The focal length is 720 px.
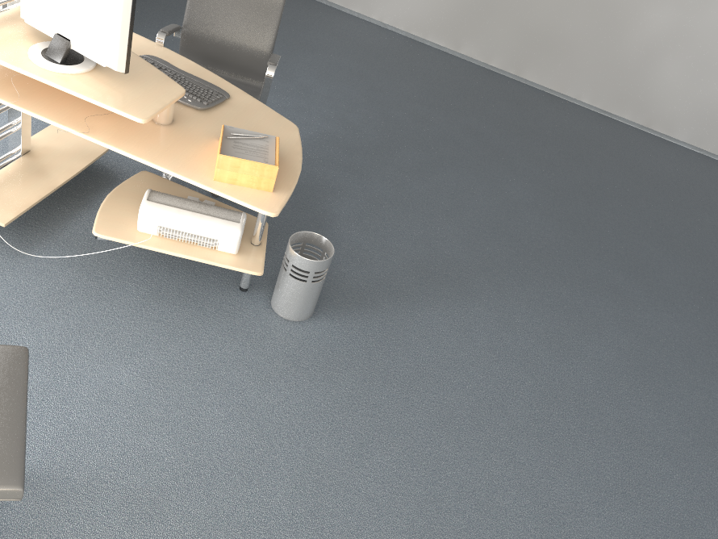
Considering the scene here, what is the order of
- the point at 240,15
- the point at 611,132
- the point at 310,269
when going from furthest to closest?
the point at 611,132 > the point at 240,15 > the point at 310,269

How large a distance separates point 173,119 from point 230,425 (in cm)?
126

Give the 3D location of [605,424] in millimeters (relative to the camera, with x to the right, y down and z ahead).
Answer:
(1153, 724, 3384)

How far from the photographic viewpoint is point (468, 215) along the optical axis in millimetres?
4502

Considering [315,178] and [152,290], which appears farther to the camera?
[315,178]

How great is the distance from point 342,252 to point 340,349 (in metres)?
0.73

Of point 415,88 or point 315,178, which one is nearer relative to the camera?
point 315,178

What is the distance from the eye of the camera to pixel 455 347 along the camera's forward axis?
3488 millimetres

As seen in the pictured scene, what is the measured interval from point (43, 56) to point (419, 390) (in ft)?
6.71

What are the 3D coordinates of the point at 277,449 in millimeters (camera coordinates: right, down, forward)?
(-313, 685, 2722)

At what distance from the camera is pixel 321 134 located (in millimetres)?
4753

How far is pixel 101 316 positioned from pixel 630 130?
519cm

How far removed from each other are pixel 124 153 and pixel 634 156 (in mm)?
4676

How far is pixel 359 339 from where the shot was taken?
3.33 meters

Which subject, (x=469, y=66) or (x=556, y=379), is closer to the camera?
(x=556, y=379)

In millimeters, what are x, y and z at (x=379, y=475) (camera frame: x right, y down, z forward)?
(79, 797, 2769)

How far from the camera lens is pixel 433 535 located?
264 cm

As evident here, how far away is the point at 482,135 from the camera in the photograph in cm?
549

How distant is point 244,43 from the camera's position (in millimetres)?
3732

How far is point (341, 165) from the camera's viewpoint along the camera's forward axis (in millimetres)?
4521

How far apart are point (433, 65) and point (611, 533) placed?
14.7 ft

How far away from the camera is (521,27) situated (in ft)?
21.1

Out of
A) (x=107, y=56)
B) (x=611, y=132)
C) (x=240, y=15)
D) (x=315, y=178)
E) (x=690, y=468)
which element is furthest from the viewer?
(x=611, y=132)
